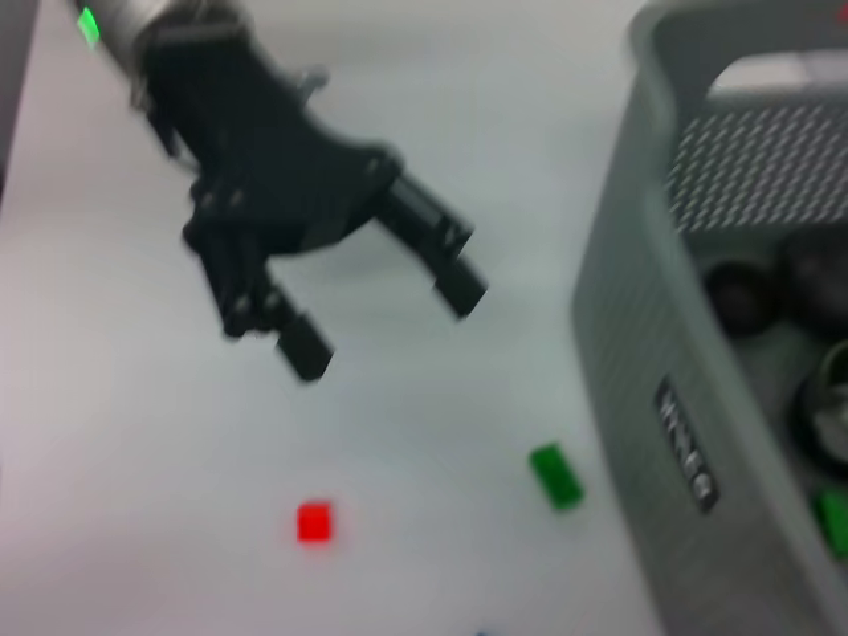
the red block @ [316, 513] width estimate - 0.016 m
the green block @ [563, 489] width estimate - 0.017 m
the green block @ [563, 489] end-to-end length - 0.032 m
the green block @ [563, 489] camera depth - 0.399 m
